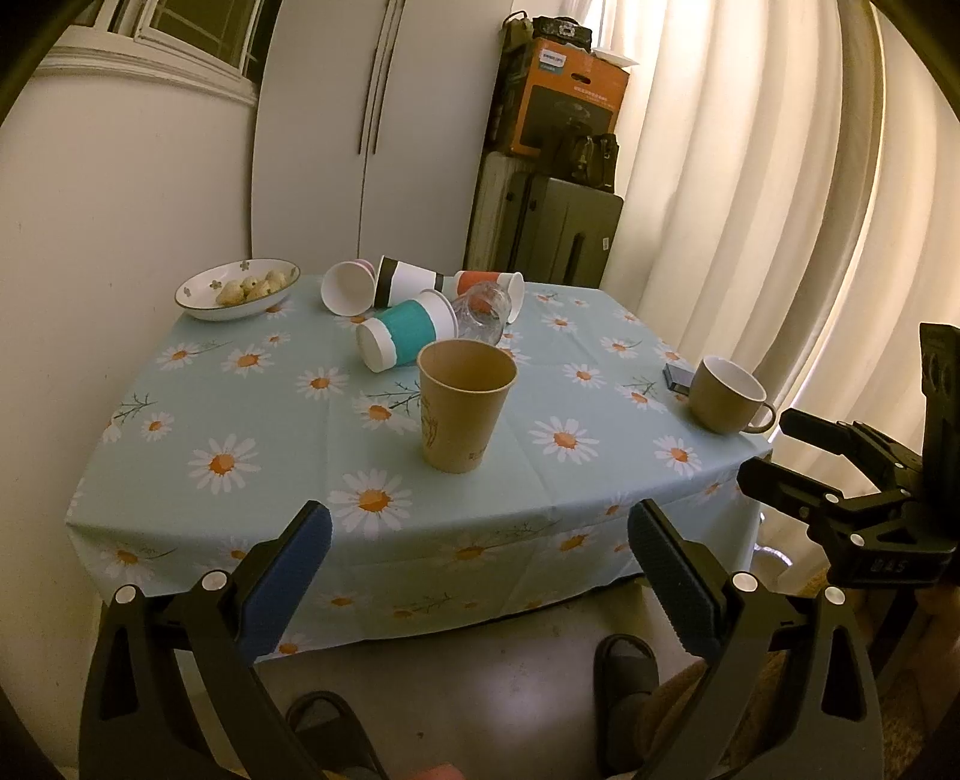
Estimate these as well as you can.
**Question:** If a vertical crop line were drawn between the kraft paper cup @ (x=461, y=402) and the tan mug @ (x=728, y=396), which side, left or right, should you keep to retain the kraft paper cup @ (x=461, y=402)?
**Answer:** left

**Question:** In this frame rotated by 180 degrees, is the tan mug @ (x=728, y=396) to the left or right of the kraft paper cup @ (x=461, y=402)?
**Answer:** left

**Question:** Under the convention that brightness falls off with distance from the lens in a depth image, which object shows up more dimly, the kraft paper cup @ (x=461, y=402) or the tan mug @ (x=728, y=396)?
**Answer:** the tan mug

